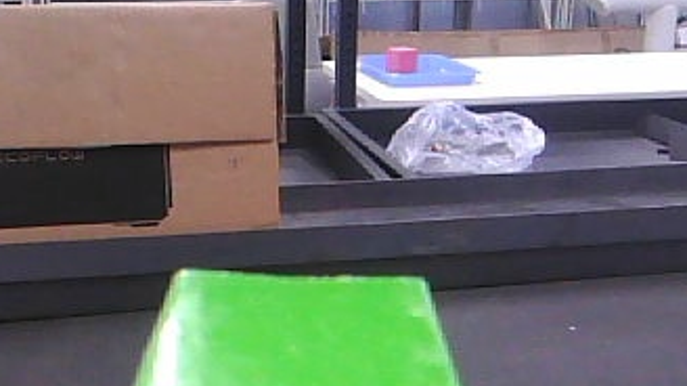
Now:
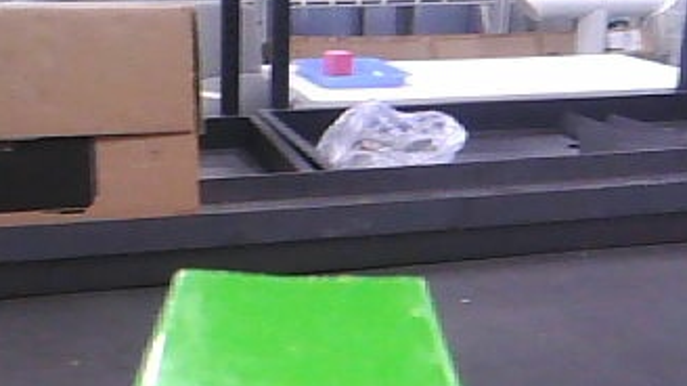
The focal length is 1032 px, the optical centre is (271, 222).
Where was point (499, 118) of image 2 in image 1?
[576, 120]
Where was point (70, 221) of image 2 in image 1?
[144, 234]
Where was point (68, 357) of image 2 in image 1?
hidden
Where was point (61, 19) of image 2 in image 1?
[136, 19]
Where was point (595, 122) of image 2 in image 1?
[680, 125]
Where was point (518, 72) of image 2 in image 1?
[591, 70]
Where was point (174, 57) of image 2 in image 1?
[256, 59]
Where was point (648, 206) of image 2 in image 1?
out of view
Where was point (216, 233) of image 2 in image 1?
[299, 249]
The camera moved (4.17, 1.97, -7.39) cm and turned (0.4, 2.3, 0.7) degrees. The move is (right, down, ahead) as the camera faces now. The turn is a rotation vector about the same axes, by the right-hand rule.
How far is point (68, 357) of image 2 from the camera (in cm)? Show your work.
Same point in image 1: hidden, so can't triangulate
Depth by eye ~ 89.3 cm
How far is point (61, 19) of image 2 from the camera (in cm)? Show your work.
Same point in image 1: (136, 19)
Lens distortion: small
With the camera's turn undone = (136, 19) rotated by (-0.4, -2.3, -0.7) degrees = (91, 27)
Disparity in x = 91 - 61 = 30 px
Pixels from centre = 91 - 271 = -180 px
Depth = (focal length * move right - pixels from centre * move ahead) / disparity = (1032 * 4.17 - (-180) * (-7.39)) / 30 = (4303.44 - 1330.2) / 30 = 2973.24 / 30 = 99.1 cm
